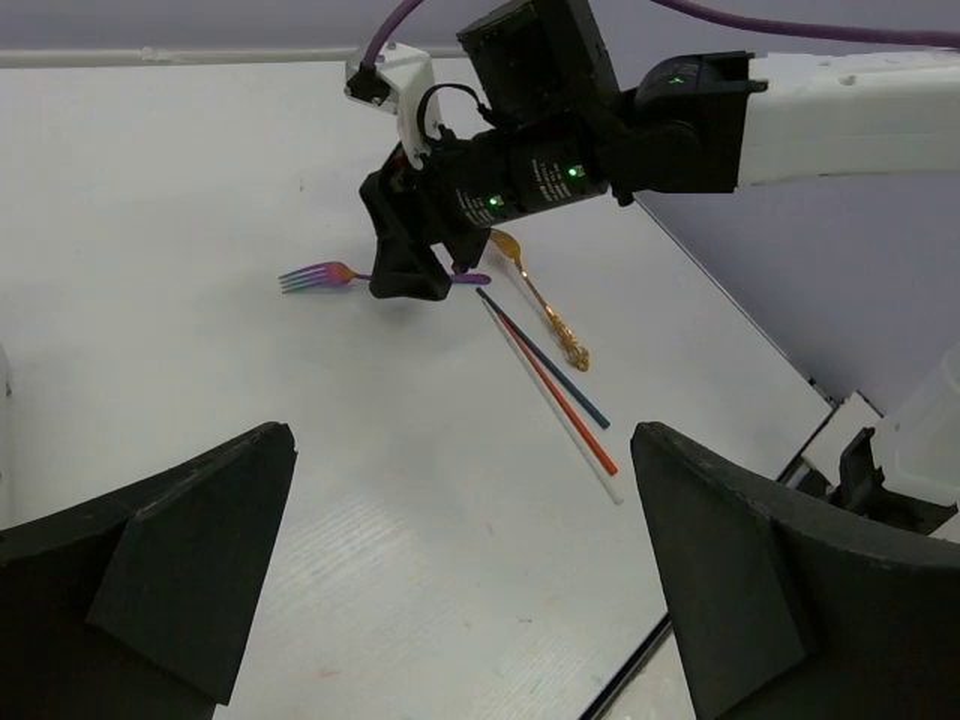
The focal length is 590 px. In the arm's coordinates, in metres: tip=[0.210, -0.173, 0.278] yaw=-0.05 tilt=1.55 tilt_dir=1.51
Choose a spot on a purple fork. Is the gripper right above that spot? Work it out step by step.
Purple fork: pixel (327, 273)
Going straight down, the gripper lands at: (298, 654)
Gap right in the image ≈ -0.032 m (measured parallel to the ground, though from here the point appears right of the landing spot)
Gap up in the image ≈ 0.292 m
Image right, in the arm's axes = (cos(yaw), sin(yaw)) = (cos(-0.05), sin(-0.05)) = (0.999, -0.050)
Image up, in the arm's axes = (-sin(yaw), cos(yaw)) = (0.050, 0.999)
Move = gap right × image right + gap up × image up = -0.032 × (0.999, -0.050) + 0.292 × (0.050, 0.999) = (-0.017, 0.293) m
Target = tip + move = (0.210, -0.173) + (-0.017, 0.293) = (0.193, 0.120) m
Distance to move = √((-0.017)² + 0.293²) = 0.293 m
Lined up (within 0.02 m)? 0.293 ≥ 0.02, so no
